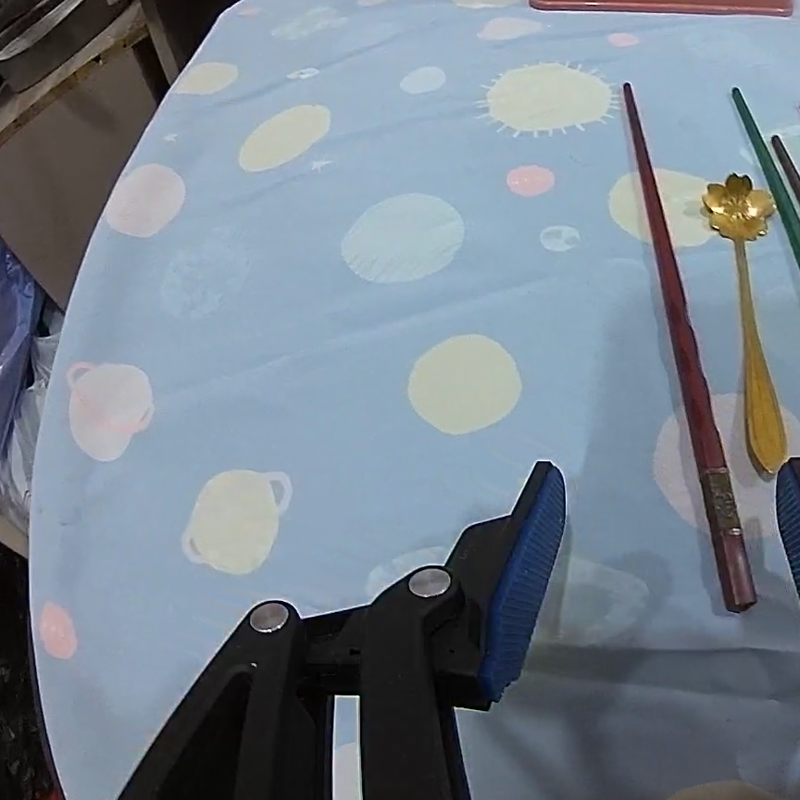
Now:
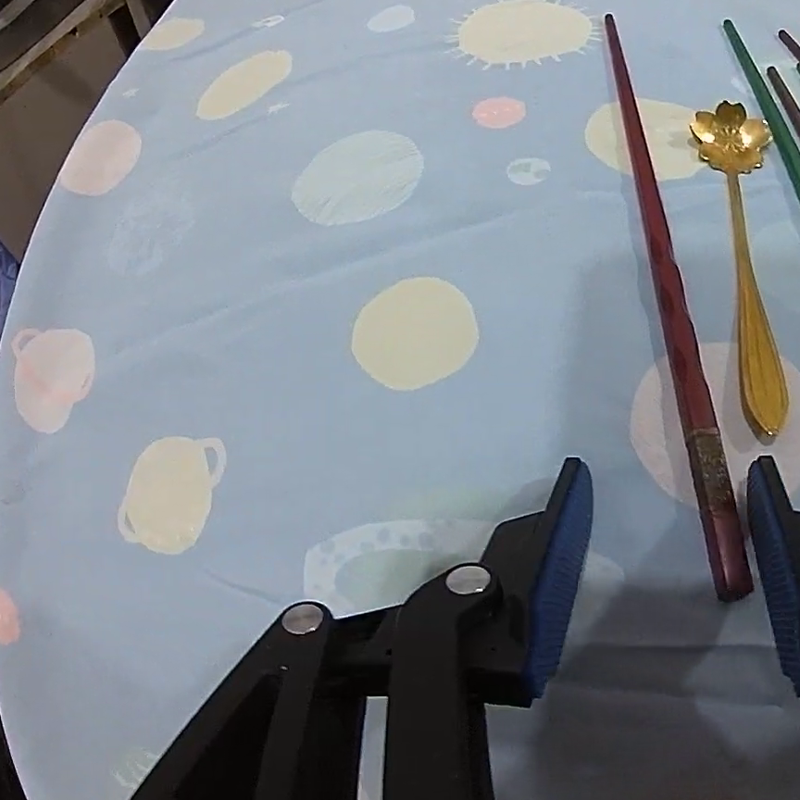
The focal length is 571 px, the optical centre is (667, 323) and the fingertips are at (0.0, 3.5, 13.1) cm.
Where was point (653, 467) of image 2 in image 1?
[674, 500]
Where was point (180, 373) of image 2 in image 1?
[241, 413]
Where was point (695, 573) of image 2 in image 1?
[709, 588]
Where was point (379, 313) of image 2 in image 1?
[431, 366]
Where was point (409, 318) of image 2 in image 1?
[459, 372]
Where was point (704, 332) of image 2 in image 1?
[715, 385]
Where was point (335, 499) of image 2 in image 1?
[396, 528]
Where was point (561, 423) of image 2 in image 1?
[595, 465]
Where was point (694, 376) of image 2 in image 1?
[707, 423]
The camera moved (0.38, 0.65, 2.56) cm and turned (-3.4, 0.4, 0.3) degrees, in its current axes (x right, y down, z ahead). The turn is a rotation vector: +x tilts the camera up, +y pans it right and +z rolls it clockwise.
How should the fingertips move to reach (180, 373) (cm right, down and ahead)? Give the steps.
Same point in image 1: (241, 413)
Lens distortion: too large to triangulate
Depth by eye ≈ 12.3 cm
Right of the camera ≈ -14.5 cm
Down from the camera ≈ 1.5 cm
Offset = (right, down, depth) - fingertips = (-14.5, 1.5, 12.3) - (0.0, 3.5, 13.1) = (-14.5, -2.0, -0.8) cm
Between the fingers? no
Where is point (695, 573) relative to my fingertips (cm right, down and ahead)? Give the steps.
Same point in image 1: (709, 588)
Lens distortion: too large to triangulate
Depth by eye ≈ 11.9 cm
Right of the camera ≈ 0.6 cm
Down from the camera ≈ 5.6 cm
Offset = (right, down, depth) - fingertips = (0.6, 5.6, 11.9) - (0.0, 3.5, 13.1) = (0.6, 2.1, -1.2) cm
Between the fingers? maybe
